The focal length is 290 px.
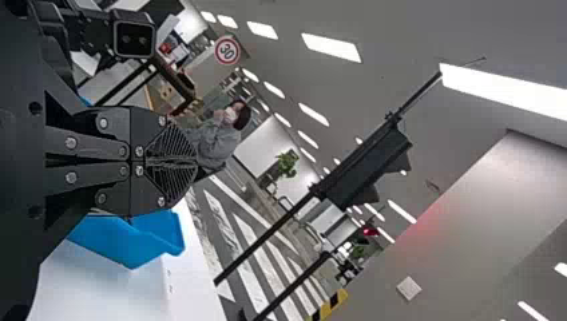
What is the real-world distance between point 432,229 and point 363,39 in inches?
89.02

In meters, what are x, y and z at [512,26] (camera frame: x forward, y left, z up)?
(1.865, -1.456, 0.864)

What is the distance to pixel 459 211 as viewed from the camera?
7.207 feet

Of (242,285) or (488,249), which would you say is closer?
(488,249)

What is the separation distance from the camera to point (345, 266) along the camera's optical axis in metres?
8.40

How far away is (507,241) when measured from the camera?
191.9 centimetres

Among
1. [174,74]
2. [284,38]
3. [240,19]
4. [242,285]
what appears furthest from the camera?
[240,19]

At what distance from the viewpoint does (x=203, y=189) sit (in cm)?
452.0

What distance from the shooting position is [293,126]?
27.369 ft

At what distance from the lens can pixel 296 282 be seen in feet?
8.03

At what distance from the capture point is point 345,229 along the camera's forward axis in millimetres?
10520

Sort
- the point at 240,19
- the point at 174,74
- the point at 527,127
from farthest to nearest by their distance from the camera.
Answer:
the point at 240,19
the point at 527,127
the point at 174,74

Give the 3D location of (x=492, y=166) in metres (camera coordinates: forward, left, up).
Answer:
(2.272, -1.616, -0.057)

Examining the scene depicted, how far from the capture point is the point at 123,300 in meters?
0.38

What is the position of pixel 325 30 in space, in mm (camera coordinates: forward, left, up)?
(3948, -513, 1764)

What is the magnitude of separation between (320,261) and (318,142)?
5.66 metres

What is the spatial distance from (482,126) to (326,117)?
3.93m

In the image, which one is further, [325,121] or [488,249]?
[325,121]

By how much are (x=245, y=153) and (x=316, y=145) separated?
214.2 centimetres

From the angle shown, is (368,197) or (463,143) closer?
(368,197)

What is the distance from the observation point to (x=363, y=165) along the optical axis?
2.07 metres

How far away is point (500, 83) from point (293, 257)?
531.4 centimetres

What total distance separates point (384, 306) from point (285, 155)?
22.718 ft
